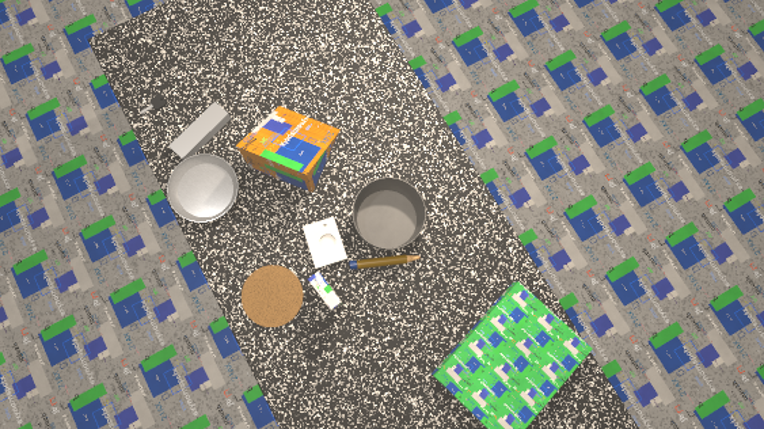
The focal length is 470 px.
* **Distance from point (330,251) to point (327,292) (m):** 0.099
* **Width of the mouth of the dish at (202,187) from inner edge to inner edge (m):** 0.119
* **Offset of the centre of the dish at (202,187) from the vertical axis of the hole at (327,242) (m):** 0.235
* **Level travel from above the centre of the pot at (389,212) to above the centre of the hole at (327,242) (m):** 0.111
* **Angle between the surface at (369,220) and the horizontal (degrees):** 0
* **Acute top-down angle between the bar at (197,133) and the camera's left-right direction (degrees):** 48
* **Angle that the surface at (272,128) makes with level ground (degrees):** 40
